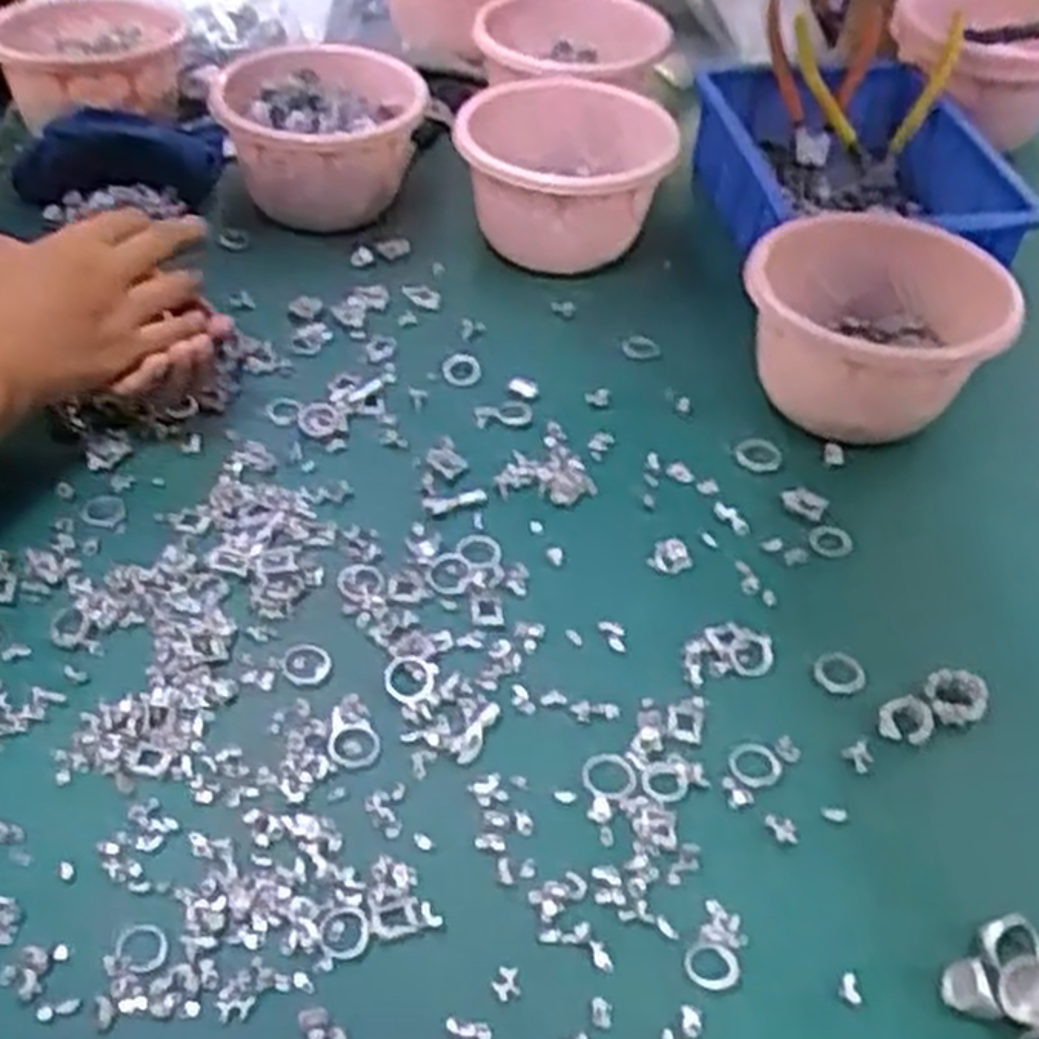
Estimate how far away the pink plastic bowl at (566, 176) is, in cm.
85.5
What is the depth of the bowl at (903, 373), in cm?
73.4
